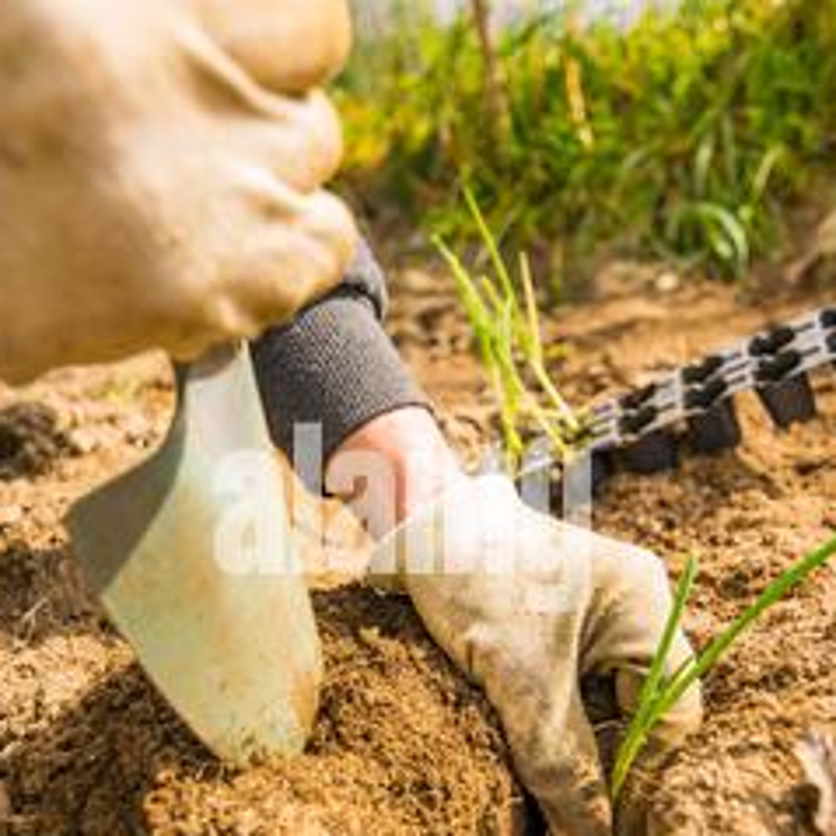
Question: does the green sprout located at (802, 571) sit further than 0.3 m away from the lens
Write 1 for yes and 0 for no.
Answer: 1

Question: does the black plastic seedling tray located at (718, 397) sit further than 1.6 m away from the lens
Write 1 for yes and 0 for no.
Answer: 0

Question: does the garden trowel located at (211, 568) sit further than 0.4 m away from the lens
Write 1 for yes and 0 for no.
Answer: 1

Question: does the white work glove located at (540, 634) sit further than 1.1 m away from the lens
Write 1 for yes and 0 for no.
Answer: 0

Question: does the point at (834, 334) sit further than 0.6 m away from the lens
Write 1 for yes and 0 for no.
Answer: 1

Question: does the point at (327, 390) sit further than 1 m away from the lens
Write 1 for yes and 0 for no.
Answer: 0

